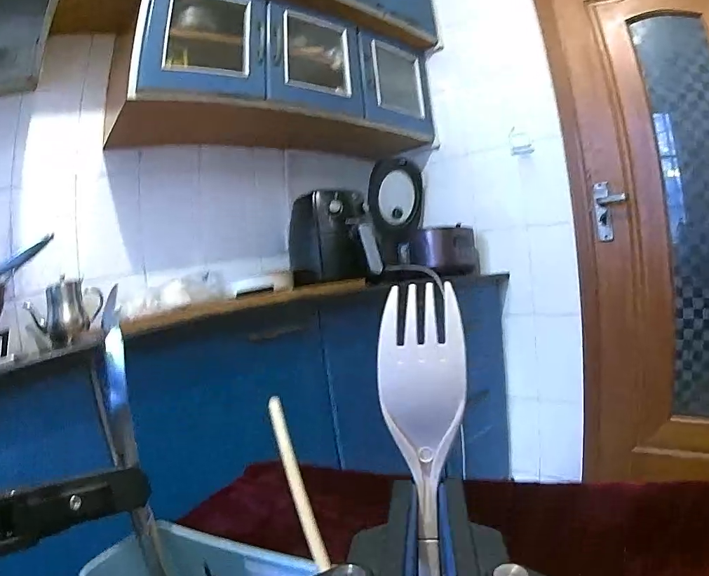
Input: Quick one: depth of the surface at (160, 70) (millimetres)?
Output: 871 millimetres or so.
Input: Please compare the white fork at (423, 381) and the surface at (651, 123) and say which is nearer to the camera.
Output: The white fork at (423, 381), it seems.
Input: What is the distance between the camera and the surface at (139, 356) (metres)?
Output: Roughly 0.637 metres from the viewpoint.
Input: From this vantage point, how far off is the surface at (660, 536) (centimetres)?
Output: Looks like 21.8 centimetres.
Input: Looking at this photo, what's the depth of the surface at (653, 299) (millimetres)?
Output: The camera is 1028 millimetres from the surface at (653, 299).
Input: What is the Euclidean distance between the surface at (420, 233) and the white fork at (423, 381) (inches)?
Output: Straight line: 49.4 inches.
